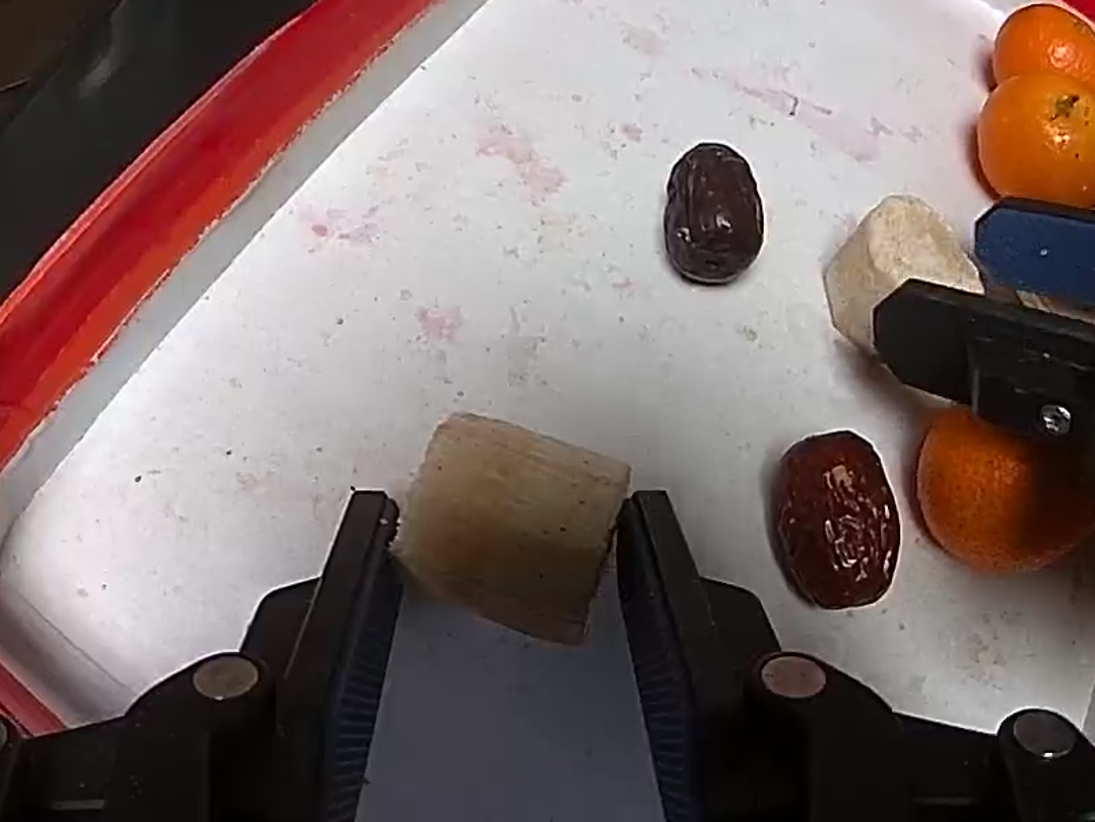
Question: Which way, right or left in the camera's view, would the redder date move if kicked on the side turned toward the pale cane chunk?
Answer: right

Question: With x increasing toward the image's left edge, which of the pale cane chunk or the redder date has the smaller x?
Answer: the redder date

